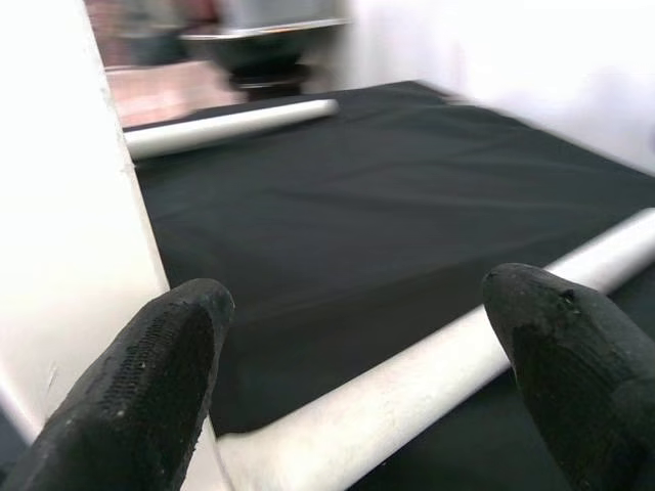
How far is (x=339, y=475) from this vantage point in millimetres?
163

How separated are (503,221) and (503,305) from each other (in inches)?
12.80

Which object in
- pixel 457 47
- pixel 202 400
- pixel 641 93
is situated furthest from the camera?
pixel 457 47

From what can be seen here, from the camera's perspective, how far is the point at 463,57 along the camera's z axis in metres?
0.754

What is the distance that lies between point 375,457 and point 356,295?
146 mm

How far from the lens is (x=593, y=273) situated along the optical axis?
281mm

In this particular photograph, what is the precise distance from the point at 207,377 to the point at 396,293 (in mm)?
241

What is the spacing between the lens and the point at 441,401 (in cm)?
19.2

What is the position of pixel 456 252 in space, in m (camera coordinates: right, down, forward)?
(0.105, 0.001, 0.352)

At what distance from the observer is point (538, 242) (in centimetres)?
35.7

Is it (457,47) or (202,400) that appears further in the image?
(457,47)

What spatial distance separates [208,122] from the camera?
57.5 cm

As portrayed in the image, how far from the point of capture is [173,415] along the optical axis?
0.225 ft

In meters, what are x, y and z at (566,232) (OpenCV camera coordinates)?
(0.208, -0.016, 0.368)

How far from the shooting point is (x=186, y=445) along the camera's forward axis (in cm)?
7.3

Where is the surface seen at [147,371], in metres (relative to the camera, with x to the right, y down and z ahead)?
(-0.028, 0.019, 0.063)

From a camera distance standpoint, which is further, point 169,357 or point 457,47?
point 457,47

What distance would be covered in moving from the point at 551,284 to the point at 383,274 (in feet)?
0.824

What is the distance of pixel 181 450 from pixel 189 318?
22 mm

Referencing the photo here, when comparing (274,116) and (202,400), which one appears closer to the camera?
(202,400)

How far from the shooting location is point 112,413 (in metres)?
0.058

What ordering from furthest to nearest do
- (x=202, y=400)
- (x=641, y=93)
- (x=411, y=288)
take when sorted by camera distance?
(x=641, y=93) → (x=411, y=288) → (x=202, y=400)
